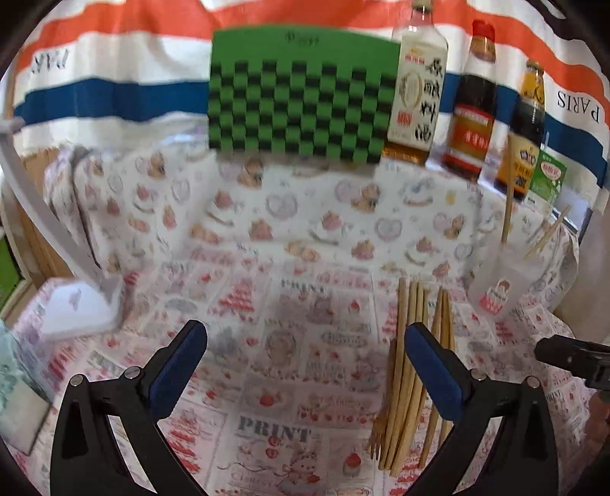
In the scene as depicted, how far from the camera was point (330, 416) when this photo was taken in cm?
14.9

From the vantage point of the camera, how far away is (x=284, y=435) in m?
0.133

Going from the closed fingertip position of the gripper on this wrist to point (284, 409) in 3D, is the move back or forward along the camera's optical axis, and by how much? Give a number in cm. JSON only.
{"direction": "forward", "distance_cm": 2.0}

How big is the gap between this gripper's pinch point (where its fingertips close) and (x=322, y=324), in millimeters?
105

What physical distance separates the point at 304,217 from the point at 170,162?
180 millimetres

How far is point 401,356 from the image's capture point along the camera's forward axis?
7.75 inches

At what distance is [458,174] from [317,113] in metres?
0.208

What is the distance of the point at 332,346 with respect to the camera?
0.206 metres

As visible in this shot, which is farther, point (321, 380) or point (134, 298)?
point (134, 298)

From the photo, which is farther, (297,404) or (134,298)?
(134,298)

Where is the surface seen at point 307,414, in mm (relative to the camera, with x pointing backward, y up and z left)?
(-149, -122, -3)

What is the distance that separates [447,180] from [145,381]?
1.028ft

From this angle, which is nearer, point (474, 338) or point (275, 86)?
point (275, 86)

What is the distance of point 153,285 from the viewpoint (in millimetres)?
254

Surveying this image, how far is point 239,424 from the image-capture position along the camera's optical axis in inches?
5.31

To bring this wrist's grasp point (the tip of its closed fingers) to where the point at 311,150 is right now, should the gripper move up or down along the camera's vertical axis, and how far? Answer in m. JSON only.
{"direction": "up", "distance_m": 0.133}

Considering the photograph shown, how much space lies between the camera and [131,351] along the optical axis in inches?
6.63

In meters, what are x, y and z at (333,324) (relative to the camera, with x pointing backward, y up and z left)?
(-0.228, -0.070, -0.030)

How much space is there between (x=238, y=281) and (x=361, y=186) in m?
0.177

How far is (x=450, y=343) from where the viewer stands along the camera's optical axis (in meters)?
0.208

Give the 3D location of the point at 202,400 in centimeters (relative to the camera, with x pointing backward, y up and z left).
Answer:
(-14.5, -11.4, 7.9)

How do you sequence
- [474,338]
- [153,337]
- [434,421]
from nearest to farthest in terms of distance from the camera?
1. [434,421]
2. [153,337]
3. [474,338]

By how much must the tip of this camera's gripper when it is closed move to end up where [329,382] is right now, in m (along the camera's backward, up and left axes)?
(-0.044, -0.072, -0.022)

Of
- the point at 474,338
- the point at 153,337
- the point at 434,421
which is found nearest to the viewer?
the point at 434,421

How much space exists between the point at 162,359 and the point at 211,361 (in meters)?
0.120

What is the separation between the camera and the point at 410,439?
12.8cm

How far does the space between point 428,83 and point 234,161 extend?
24.2 centimetres
